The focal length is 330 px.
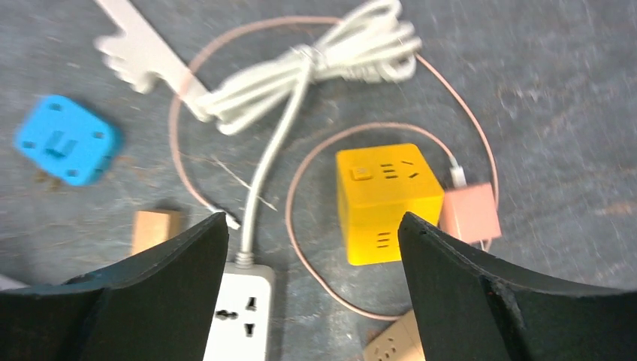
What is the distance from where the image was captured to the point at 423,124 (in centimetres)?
27.5

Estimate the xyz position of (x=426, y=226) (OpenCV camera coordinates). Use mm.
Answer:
(41, 17, 122)

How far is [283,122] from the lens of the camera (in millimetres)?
241

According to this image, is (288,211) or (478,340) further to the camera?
(288,211)

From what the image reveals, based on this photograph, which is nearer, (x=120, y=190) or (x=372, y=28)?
(x=372, y=28)

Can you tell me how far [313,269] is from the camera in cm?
27.0

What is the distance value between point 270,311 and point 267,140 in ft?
0.447

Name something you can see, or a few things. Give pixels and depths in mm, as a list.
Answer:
- yellow cube socket [387, 200]: 195 mm

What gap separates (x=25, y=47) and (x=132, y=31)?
0.094 meters

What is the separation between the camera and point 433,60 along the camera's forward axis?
276mm

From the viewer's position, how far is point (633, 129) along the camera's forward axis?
281 millimetres

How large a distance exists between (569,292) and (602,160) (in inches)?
11.87

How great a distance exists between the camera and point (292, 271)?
0.270m

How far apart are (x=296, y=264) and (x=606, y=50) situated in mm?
326

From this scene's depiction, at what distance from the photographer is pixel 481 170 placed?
0.906 feet

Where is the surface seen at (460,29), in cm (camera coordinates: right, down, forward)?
(12.3, -13.1, 27.8)

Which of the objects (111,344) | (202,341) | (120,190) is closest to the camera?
(111,344)

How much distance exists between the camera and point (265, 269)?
259 millimetres
